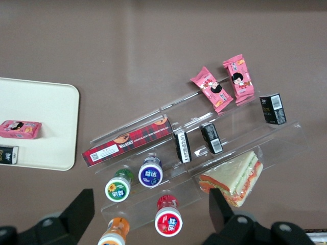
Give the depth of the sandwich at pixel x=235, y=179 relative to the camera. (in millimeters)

379 millimeters

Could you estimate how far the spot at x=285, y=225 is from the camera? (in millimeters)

90 millimeters

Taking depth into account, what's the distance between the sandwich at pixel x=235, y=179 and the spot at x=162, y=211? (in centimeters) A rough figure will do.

16 centimeters

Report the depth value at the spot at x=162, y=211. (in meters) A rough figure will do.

0.39 meters

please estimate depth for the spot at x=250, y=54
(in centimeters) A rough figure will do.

60 centimeters

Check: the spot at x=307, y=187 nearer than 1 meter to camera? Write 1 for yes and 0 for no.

1

